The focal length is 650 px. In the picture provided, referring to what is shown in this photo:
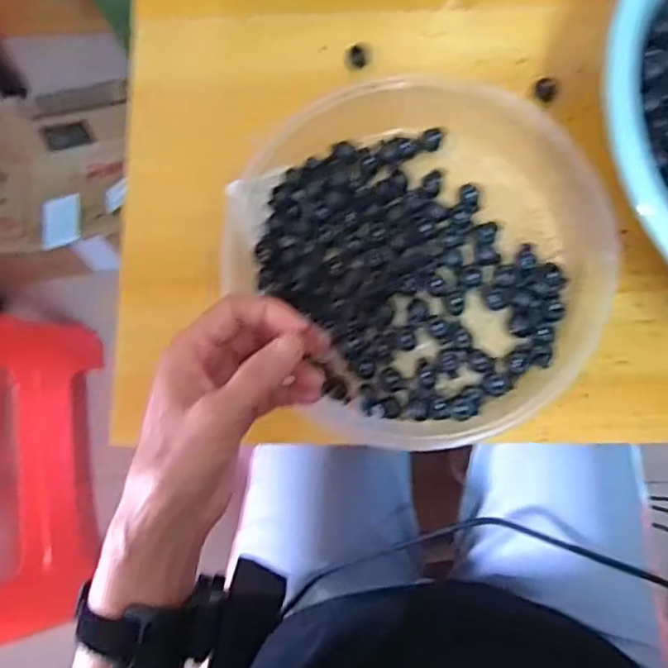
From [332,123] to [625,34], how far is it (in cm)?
18.2

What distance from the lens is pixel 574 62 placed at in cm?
44.3

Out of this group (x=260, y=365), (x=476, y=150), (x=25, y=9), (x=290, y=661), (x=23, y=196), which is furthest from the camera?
(x=25, y=9)

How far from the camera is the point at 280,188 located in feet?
1.398

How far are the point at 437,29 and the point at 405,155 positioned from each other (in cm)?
10.5

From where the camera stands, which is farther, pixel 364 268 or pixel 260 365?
pixel 364 268

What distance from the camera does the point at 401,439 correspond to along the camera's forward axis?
407mm

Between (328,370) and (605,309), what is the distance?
0.168 metres

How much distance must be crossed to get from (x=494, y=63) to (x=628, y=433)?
26.5cm

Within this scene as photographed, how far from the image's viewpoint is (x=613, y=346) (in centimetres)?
41.2

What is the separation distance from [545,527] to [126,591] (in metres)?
0.282

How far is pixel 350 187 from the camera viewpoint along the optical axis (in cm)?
42.9

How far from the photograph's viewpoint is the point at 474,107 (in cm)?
43.1

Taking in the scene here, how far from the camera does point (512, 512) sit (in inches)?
18.14

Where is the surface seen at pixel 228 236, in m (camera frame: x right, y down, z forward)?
(-0.067, -0.062, 0.415)

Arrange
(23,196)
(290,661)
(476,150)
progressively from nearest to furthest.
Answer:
(290,661) < (476,150) < (23,196)

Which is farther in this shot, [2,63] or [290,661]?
[2,63]

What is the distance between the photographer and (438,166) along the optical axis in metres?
0.435

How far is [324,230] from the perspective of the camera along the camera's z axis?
0.425m

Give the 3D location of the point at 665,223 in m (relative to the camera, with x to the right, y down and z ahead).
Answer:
(0.167, -0.056, 0.331)

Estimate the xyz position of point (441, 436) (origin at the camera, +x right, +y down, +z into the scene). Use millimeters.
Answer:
(67, 63, 404)

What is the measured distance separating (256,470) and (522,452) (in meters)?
0.198

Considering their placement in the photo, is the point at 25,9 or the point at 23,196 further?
the point at 25,9
